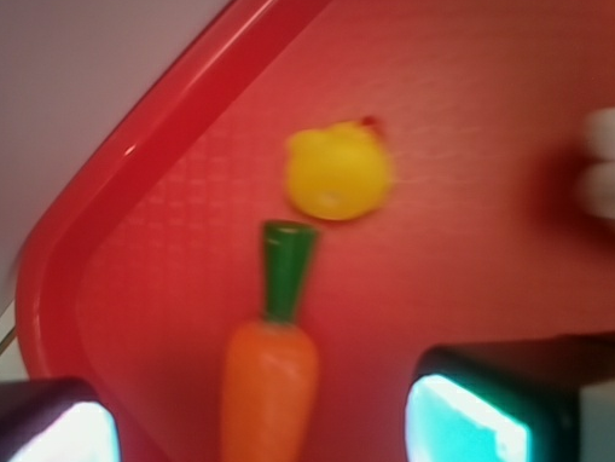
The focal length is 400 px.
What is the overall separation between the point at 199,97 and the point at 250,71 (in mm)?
20

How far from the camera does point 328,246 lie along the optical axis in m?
0.139

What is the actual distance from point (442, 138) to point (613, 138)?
0.047m

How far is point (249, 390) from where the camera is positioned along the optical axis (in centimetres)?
12.2

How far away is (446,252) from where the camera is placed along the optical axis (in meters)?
0.135

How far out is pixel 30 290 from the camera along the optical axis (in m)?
0.142

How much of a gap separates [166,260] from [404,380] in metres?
0.095

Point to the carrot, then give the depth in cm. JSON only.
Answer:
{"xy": [268, 415], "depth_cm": 12.2}

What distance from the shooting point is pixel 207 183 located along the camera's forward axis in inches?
5.72

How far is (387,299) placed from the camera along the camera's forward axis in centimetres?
13.7

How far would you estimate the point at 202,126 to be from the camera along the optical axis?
14.5cm

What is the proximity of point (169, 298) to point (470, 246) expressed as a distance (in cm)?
10.8

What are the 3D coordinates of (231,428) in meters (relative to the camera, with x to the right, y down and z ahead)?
(-0.024, 0.064, 0.124)

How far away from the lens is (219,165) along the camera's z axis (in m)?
0.145

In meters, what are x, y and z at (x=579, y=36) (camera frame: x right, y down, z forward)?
(0.090, -0.064, 0.132)
